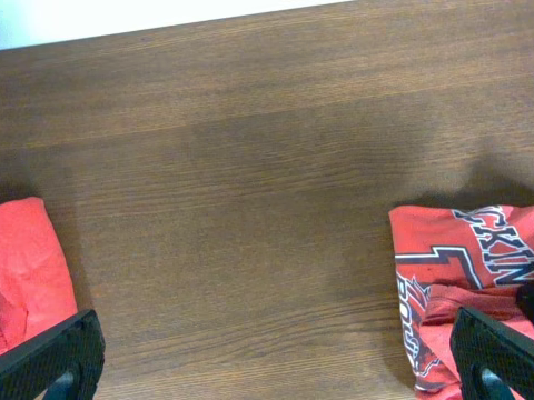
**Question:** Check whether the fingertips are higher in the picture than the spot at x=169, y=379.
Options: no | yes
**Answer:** yes

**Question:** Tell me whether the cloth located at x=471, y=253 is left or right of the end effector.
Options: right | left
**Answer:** right

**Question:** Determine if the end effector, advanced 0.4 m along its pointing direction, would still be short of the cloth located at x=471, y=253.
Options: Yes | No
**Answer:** No

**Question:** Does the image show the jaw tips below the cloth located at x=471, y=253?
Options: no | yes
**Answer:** yes

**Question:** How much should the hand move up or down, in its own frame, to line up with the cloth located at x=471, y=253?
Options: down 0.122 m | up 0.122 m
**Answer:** down 0.122 m

